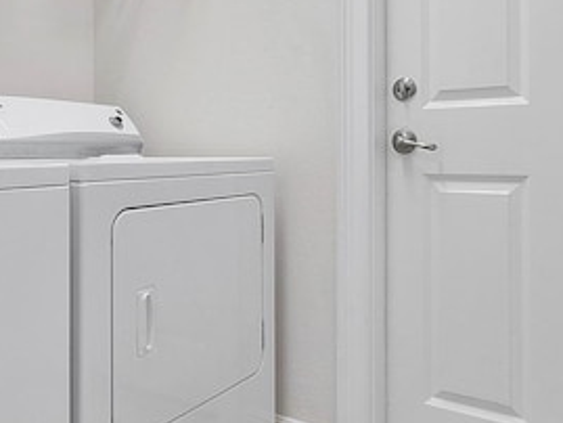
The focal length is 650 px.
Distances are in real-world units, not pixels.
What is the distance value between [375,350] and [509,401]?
1.01ft

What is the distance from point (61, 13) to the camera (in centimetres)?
195

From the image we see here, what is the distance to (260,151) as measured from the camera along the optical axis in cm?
178

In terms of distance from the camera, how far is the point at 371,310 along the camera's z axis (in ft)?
5.45

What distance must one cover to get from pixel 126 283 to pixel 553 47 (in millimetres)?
1034

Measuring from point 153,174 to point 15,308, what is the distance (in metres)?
0.40

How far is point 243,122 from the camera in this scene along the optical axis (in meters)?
1.79

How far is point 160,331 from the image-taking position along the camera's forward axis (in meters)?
1.30

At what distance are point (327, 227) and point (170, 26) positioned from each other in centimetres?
76

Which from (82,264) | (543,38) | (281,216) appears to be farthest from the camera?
(281,216)

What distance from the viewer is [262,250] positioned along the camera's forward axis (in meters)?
1.65

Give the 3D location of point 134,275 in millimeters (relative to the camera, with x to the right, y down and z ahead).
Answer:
(-283, 121, 1230)

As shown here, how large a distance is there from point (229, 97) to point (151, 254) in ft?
2.21

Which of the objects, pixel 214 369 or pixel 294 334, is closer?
pixel 214 369

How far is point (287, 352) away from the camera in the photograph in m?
1.80

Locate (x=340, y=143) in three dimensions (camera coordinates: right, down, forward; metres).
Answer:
(0.14, -0.17, 1.63)

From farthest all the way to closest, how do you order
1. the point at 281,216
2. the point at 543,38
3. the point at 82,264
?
the point at 281,216
the point at 543,38
the point at 82,264

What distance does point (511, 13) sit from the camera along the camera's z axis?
1512mm

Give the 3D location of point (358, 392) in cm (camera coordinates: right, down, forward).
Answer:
(18, 43, 166)

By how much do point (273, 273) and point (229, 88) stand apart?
524 mm

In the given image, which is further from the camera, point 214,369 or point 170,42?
point 170,42

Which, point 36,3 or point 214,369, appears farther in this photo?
point 36,3

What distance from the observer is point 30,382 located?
3.34 ft
